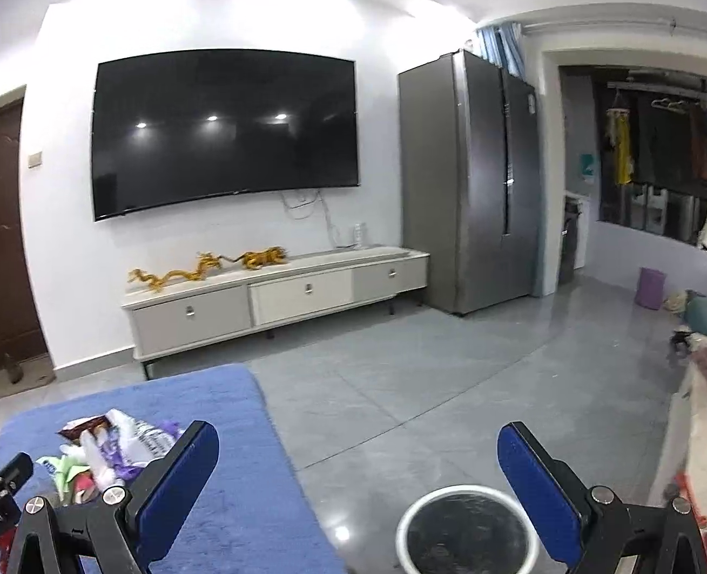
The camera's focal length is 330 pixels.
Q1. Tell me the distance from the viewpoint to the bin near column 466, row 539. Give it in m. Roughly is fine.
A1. 0.5 m

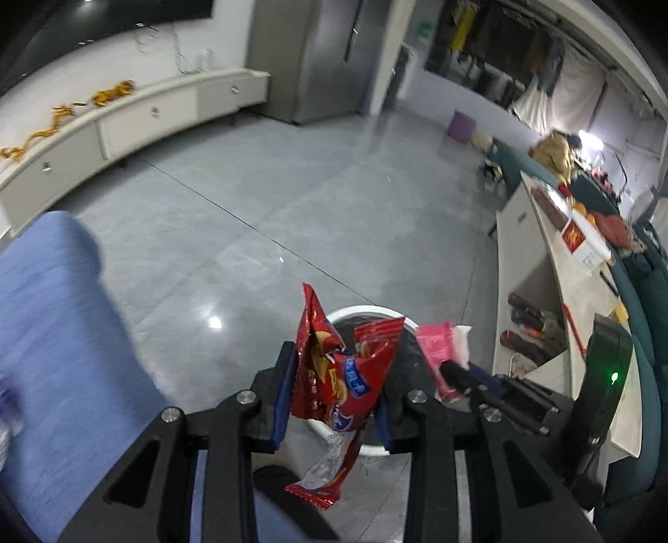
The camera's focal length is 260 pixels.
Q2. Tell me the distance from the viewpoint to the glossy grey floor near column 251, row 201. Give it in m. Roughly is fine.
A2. 1.0 m

